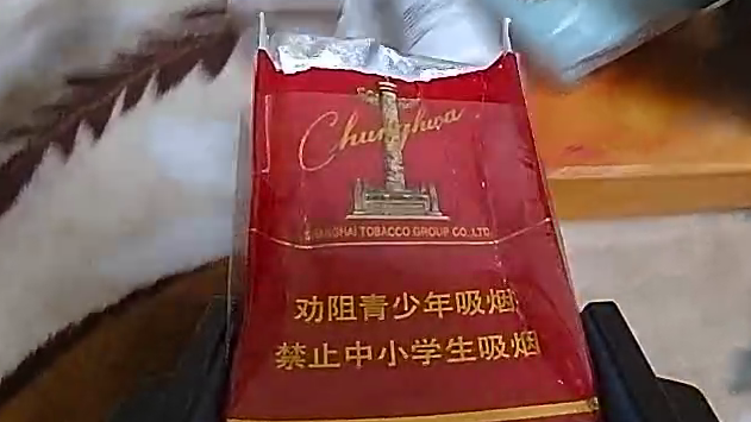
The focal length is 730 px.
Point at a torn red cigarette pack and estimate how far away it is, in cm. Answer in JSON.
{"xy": [411, 269], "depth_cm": 11.1}
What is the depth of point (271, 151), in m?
0.123
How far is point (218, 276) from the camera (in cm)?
16.5
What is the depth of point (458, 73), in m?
0.141
